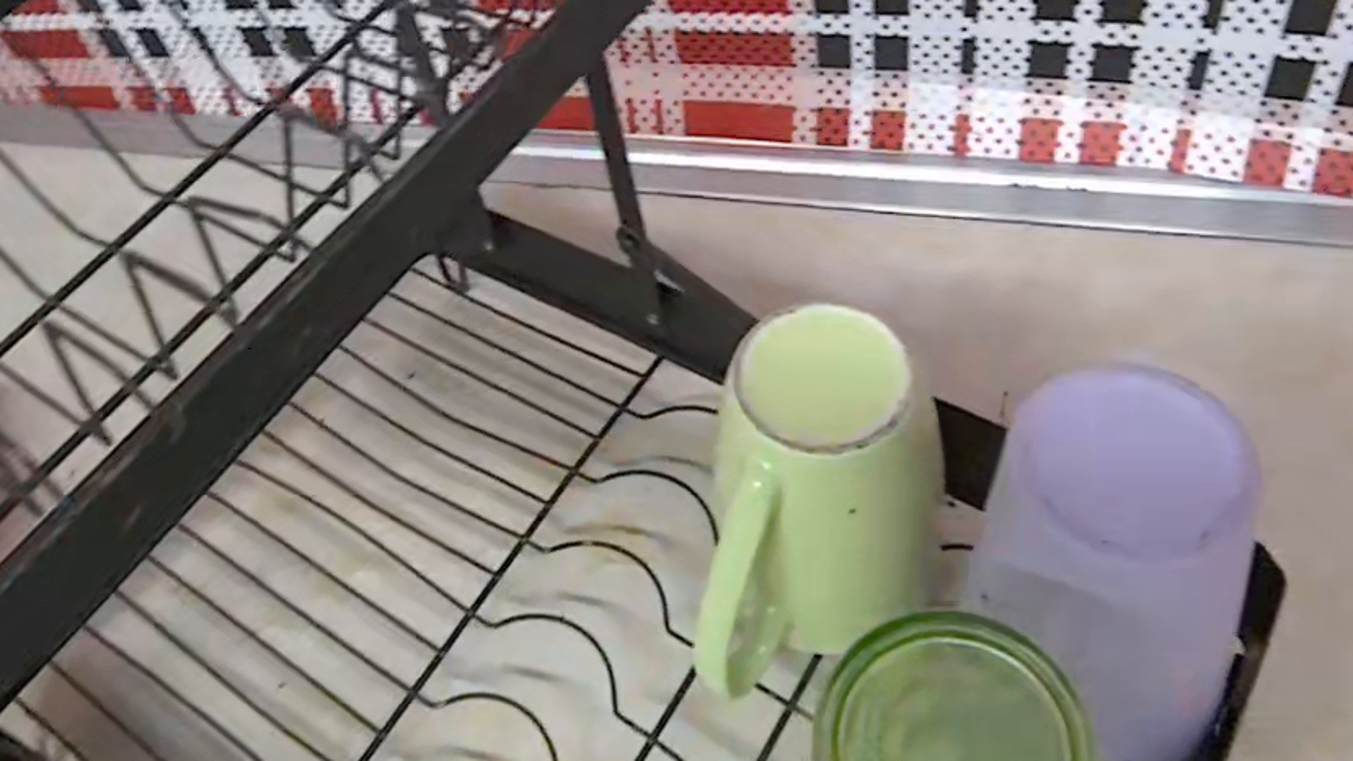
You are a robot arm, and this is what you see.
**Which side of the lilac tumbler would I tap, right or left as seen in the image, to move it farther from the pale green mug?
Options: right | left**
left

**Moving the center of a region of interest from the lilac tumbler over to the pale green mug, is the horizontal move to the right or left?
Options: right | left**
left

